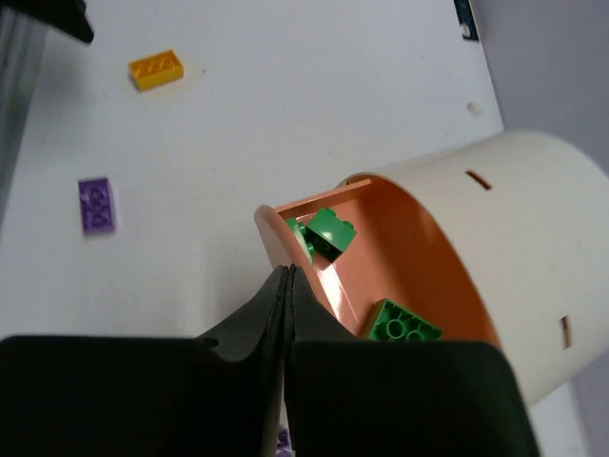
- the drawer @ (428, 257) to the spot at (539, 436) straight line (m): 0.36
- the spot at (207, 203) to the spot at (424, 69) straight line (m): 0.44
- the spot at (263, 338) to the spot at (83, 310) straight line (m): 0.40
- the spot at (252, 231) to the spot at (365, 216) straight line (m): 0.20
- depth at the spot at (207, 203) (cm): 47
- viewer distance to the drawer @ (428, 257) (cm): 27
